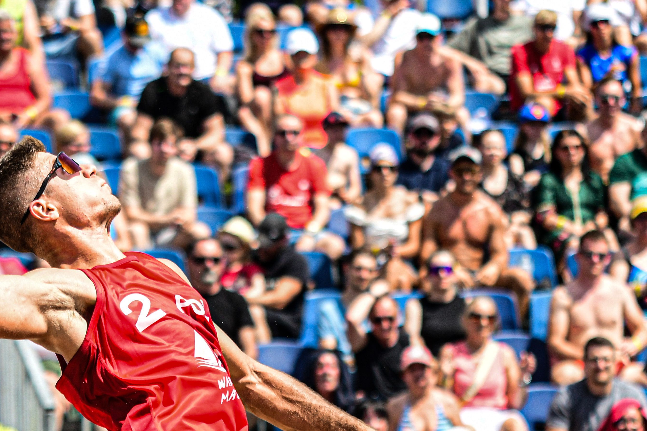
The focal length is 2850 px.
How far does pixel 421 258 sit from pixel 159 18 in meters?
4.04

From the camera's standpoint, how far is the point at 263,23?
20.8 metres

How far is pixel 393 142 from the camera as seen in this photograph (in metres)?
20.4

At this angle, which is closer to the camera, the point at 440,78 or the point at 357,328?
the point at 357,328

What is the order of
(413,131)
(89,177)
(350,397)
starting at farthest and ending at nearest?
(413,131) > (350,397) > (89,177)

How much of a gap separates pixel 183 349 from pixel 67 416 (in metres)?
9.94

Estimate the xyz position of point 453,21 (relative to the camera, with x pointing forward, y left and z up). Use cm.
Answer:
(2446, -111, 166)

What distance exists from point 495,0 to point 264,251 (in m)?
5.09

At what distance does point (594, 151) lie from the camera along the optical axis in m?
19.9

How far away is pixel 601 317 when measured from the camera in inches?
669

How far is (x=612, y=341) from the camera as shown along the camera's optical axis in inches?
655

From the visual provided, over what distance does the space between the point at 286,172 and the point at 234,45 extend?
399cm

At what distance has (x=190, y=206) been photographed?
61.0 ft

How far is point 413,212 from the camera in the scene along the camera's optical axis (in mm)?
18575

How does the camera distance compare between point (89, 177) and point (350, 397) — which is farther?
point (350, 397)

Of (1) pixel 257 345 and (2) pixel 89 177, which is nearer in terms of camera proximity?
(2) pixel 89 177

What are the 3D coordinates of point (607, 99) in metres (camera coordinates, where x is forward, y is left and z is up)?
(19.96, -1.99, 0.81)

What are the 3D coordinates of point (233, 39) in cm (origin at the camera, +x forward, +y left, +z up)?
(2299, 72, 142)

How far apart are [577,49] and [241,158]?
3.13 meters

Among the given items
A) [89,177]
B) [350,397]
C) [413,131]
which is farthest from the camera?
[413,131]

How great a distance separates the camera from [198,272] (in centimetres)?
1664

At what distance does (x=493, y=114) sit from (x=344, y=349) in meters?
5.24

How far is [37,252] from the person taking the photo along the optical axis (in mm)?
7201
